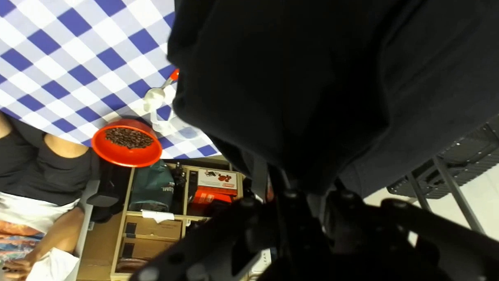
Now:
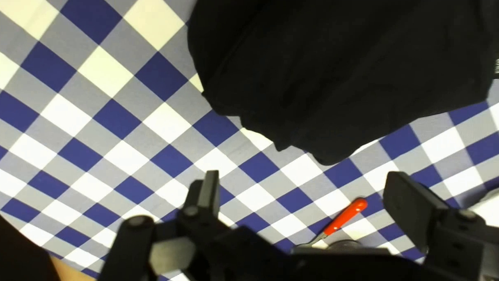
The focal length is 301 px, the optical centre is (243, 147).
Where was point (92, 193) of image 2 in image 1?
out of view
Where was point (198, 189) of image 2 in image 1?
on the gripper
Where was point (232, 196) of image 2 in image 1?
[92, 27]
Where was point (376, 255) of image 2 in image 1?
on the gripper
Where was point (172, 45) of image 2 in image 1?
out of view
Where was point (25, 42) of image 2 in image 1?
out of view
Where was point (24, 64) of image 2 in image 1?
out of view
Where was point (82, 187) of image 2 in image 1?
out of view
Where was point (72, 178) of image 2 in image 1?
out of view
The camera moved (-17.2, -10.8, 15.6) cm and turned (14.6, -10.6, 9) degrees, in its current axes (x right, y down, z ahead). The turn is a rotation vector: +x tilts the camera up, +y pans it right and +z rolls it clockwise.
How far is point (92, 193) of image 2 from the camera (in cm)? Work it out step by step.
In image 1: out of view, so can't triangulate
Depth ≈ 46.0 cm
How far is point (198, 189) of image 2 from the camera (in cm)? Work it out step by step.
In image 1: it moves with the camera, so can't triangulate
Depth ≈ 14.1 cm
